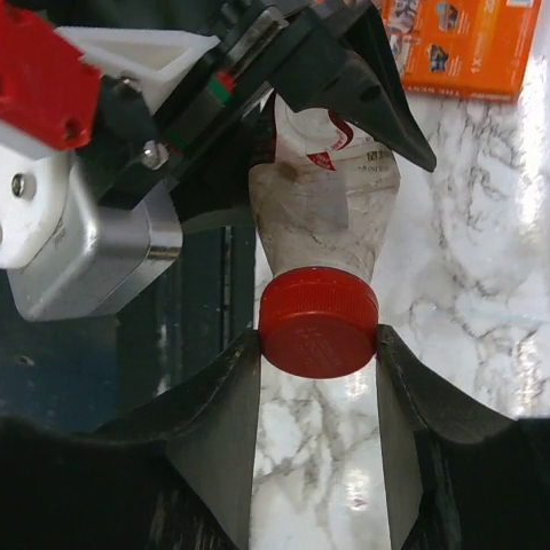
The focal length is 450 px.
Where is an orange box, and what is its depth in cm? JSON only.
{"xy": [464, 48], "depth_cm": 33.6}
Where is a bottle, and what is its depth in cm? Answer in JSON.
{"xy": [324, 182], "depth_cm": 18.4}
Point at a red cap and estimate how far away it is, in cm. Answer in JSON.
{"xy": [319, 312], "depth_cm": 13.0}
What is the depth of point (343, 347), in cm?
14.0
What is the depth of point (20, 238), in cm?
9.7
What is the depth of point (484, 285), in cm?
36.2
